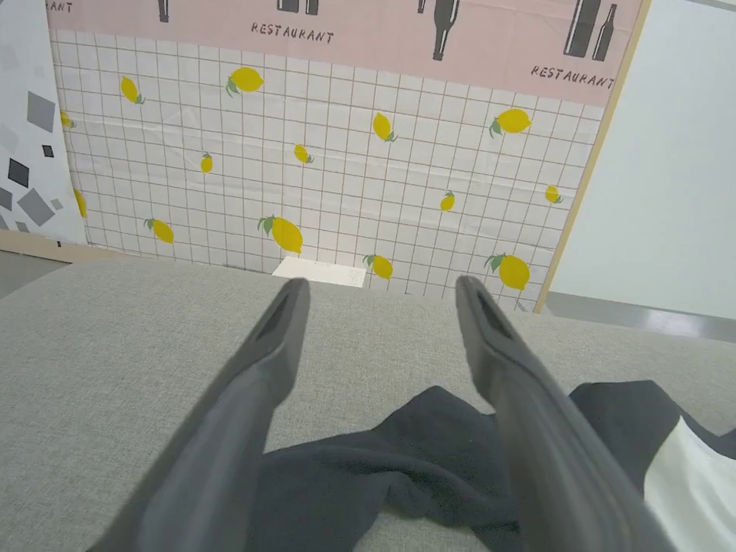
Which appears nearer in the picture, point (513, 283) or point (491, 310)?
point (491, 310)

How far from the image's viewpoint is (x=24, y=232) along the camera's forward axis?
104.0 centimetres

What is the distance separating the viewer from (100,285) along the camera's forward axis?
0.41 meters

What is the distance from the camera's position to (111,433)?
9.70 inches

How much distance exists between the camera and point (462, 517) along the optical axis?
224mm

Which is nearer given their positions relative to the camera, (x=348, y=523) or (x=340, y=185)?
(x=348, y=523)

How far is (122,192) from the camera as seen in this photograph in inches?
37.81

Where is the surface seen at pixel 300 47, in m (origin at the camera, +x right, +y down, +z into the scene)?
(-0.144, -0.486, 0.773)

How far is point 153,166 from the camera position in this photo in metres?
0.92

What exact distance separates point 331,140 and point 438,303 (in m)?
0.55

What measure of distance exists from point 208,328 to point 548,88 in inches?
31.60

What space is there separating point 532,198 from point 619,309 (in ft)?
1.86

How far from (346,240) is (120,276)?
1.926ft

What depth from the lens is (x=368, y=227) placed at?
0.94 meters

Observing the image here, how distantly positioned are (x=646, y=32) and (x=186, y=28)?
3.417 feet

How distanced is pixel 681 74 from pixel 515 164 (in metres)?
0.48

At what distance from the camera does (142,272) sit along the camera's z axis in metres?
0.45

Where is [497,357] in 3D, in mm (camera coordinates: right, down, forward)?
(30, 19, 89)

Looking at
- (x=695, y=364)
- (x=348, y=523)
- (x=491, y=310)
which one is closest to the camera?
(x=491, y=310)

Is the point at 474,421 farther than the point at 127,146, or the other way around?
the point at 127,146

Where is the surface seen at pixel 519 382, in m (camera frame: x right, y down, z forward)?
(0.033, 0.023, 0.082)

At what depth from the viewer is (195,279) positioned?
17.48 inches

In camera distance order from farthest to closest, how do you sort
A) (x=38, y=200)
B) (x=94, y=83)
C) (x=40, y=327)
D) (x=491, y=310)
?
(x=38, y=200) → (x=94, y=83) → (x=40, y=327) → (x=491, y=310)
